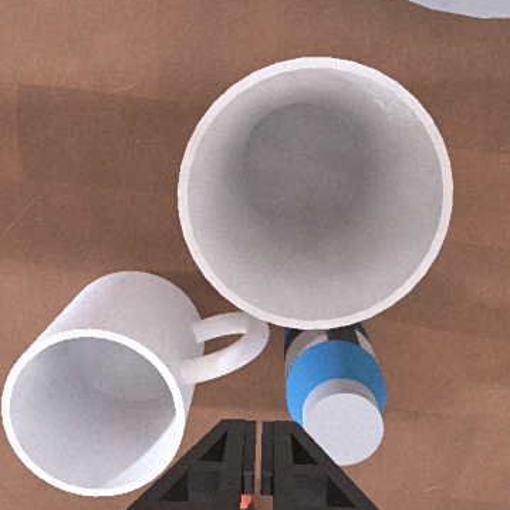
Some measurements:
The bottle at (x=335, y=389) lies to the gripper's right.
Relative to the jaws, the side-to-side position of the mug at (x=111, y=391) is 8.0 cm left.
Horizontally, the cup at (x=314, y=193) is offset from the gripper to the right.
The approach depth from the fingertips to the mug at (x=111, y=391) is about 19.8 cm.
Relative to the gripper's fingertips, the spot at (x=469, y=76) is positioned 9.5 cm right, 7.9 cm up and 19.7 cm forward.
The forward distance from the fingertips along the tool axis to the cup at (x=314, y=193) is 19.5 cm.
Aiming the end effector at the cup at (x=314, y=193) requires, in the camera image, a move up.
For alignment with the spot at (x=239, y=330), the direction of travel is left.
